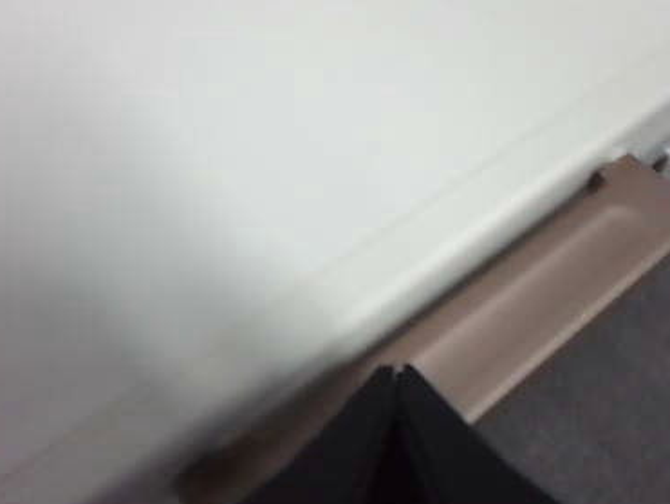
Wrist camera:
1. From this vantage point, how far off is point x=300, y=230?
approx. 6.7 in
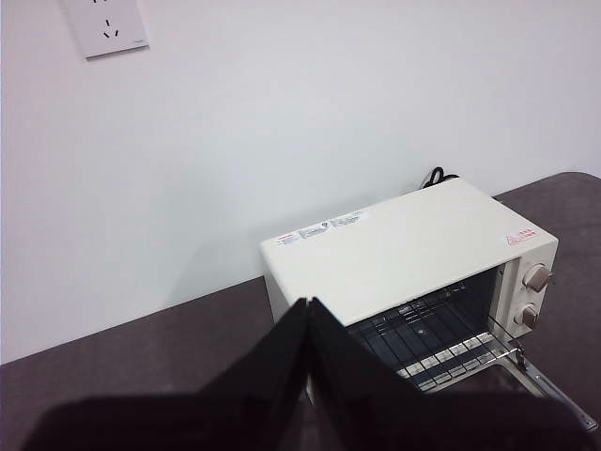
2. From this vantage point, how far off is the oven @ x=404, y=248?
approx. 23.1 in
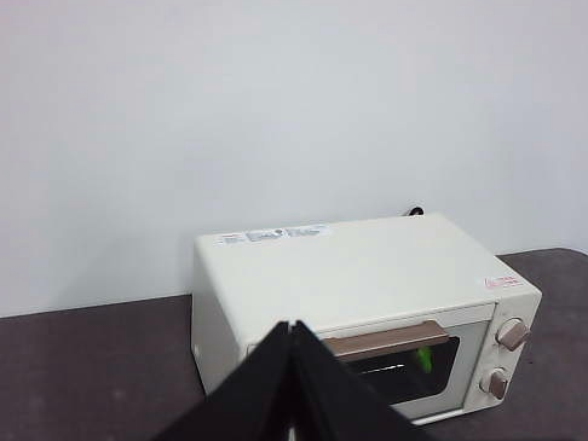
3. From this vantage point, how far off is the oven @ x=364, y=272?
approx. 24.8 in
